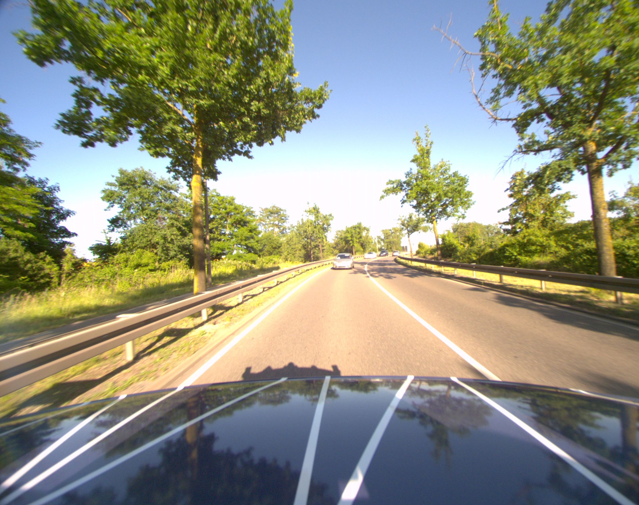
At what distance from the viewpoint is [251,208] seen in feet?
123

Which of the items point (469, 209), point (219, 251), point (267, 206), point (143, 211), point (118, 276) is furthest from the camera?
point (267, 206)

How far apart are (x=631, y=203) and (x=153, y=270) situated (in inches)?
1016

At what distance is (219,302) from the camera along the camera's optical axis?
5.65 m

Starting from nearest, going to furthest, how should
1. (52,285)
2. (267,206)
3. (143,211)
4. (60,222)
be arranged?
(52,285) → (60,222) → (143,211) → (267,206)

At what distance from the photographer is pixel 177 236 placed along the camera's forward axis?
24.7m

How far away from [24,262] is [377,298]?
16.1 meters

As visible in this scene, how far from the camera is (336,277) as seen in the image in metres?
15.6

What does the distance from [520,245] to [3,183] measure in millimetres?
28996

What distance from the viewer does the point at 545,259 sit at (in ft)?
41.9

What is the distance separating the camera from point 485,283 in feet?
33.4

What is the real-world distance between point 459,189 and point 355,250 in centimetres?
4987

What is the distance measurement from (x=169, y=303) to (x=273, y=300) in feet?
13.7

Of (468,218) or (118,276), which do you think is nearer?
(118,276)

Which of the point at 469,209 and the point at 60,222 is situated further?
the point at 60,222

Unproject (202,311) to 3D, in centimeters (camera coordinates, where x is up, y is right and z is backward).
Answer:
(-116, -229, -491)

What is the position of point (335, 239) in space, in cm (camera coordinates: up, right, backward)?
(401, 514, -7657)

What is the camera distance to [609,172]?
5.87 metres

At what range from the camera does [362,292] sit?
990 centimetres

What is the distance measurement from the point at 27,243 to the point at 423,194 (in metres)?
23.6

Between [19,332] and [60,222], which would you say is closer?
[19,332]

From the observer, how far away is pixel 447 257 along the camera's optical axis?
25604mm

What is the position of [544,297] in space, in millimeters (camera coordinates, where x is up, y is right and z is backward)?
(-1321, 6684, -6984)
